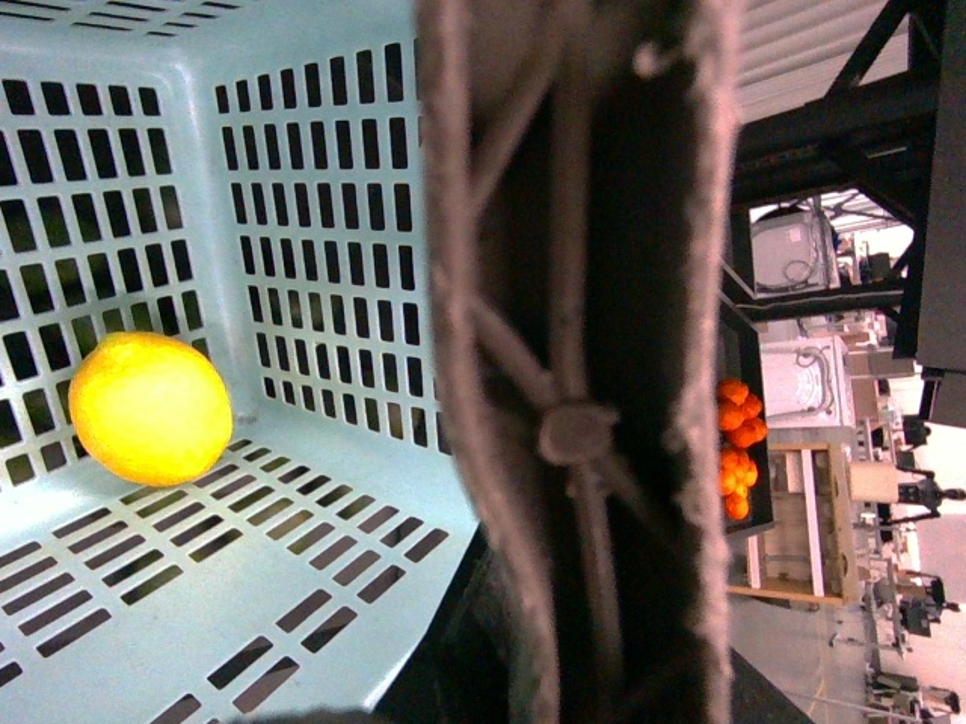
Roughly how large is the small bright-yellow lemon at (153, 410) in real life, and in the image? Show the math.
True span ≈ 7.2 cm
Endpoints: (86, 356), (217, 461)
Span in pixels = √((217 - 86)² + (461 - 356)²) = 168 px
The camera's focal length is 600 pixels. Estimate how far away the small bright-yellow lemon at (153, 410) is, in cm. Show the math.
Distance from the camera = focal length × true span / span in pixels = 600 × 7.2 / 168 = 25.7 cm
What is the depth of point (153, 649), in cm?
22.2
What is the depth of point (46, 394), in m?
0.281
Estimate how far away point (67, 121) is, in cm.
26.1
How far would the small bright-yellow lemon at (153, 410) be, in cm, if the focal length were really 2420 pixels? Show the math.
Distance from the camera = focal length × true span / span in pixels = 2420 × 7.2 / 168 = 103.7 cm
